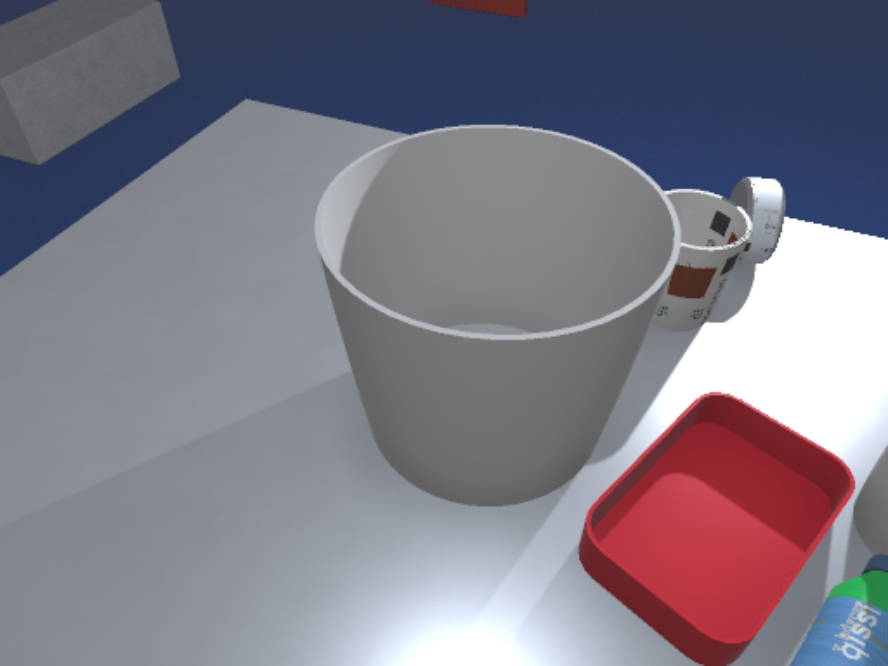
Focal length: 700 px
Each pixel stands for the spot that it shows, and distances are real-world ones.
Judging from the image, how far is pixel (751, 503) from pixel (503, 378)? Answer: Approximately 25.2cm
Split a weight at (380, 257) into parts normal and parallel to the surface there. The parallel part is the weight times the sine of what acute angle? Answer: Approximately 84 deg
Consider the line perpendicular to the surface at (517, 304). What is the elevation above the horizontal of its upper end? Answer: Approximately 7 deg
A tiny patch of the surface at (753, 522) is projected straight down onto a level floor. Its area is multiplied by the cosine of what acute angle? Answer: Approximately 0 deg
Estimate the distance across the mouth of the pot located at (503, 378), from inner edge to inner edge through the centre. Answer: Approximately 22.5cm
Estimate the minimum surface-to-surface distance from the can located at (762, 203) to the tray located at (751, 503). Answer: Approximately 19.6cm
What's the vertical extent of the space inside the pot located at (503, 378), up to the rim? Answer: Approximately 18.9cm
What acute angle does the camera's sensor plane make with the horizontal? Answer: Approximately 45 deg
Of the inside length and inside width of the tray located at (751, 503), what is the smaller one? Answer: Approximately 11.6cm
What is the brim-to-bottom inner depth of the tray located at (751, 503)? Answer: Approximately 3.5cm
